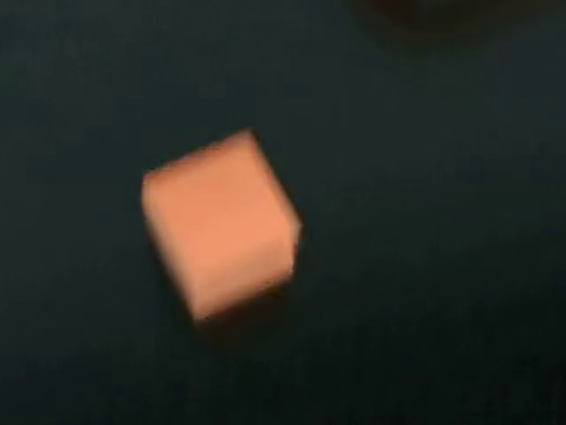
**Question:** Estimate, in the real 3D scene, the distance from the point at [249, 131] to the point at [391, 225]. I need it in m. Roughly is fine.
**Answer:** It's about 0.06 m.

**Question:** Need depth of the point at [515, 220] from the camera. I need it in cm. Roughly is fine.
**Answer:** Close to 38 cm.

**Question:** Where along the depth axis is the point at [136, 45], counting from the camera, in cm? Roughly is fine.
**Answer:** The depth is 40 cm.

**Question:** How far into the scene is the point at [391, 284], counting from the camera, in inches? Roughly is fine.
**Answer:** The depth is 14 in.

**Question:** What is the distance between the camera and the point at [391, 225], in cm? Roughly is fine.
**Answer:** I'd estimate 37 cm.

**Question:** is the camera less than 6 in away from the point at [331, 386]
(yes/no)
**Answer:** no

